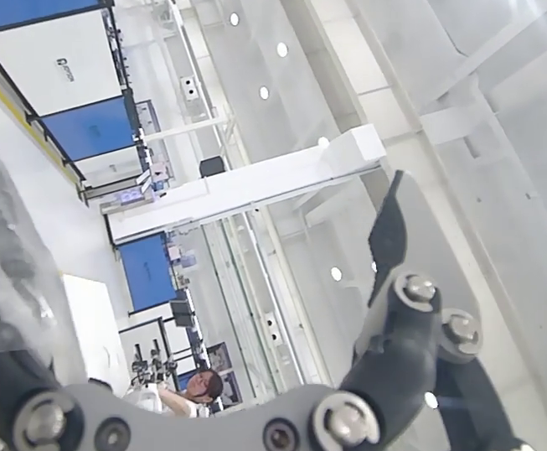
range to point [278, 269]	7.691 m
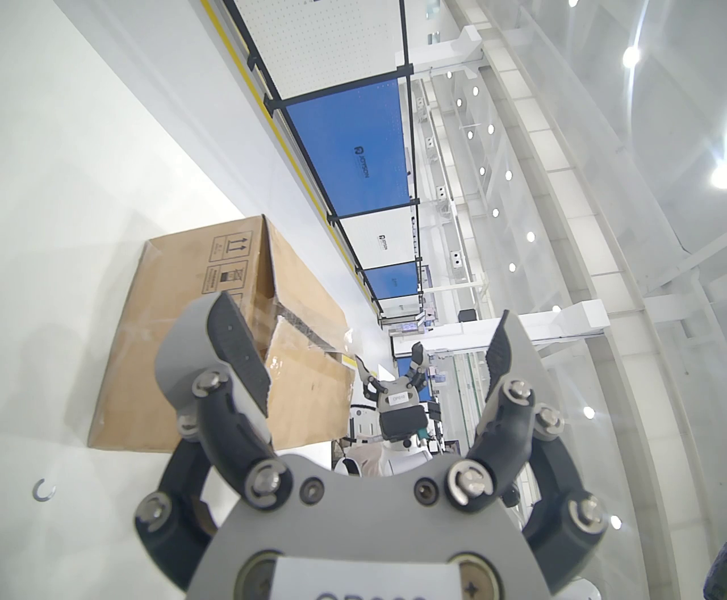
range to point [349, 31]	1.693 m
